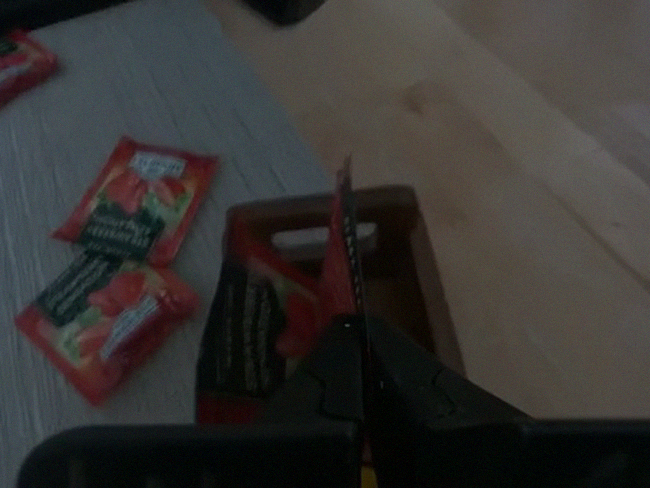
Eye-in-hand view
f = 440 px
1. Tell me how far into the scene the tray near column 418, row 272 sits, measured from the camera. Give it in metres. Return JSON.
{"answer_m": 0.168}
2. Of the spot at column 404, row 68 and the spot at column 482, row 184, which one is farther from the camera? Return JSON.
{"answer": "spot at column 404, row 68"}
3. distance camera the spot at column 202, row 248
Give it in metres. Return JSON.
{"answer_m": 0.222}
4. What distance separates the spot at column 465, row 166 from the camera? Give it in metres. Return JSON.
{"answer_m": 0.244}
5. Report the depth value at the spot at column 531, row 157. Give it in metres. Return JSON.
{"answer_m": 0.245}
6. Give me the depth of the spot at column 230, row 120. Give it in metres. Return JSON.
{"answer_m": 0.271}
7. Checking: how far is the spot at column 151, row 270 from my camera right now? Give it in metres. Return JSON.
{"answer_m": 0.210}
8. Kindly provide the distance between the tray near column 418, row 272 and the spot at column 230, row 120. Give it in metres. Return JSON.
{"answer_m": 0.165}
